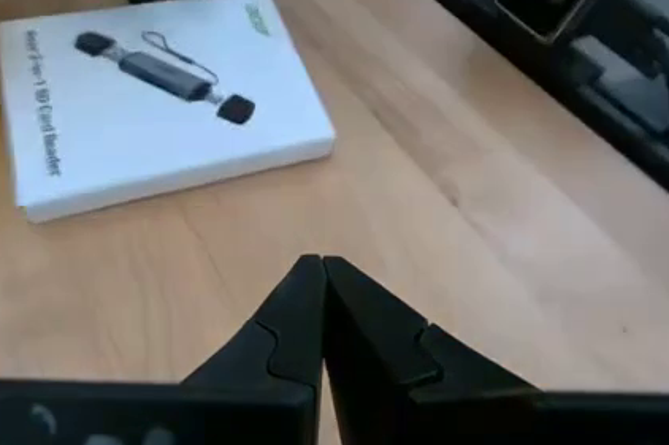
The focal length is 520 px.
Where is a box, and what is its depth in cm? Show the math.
Pixel: (162, 102)
Edge pixels: (7, 124), (310, 78)
Size in the image = sqrt((310 - 7)^2 + (124 - 78)^2) = 306 px
Real size: about 11.6 cm
Distance = focal length * real size / size in the image = 520 * 11.6 / 306 = 19.7 cm
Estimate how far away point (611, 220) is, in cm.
20.4
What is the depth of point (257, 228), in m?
0.186
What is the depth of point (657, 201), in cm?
21.4
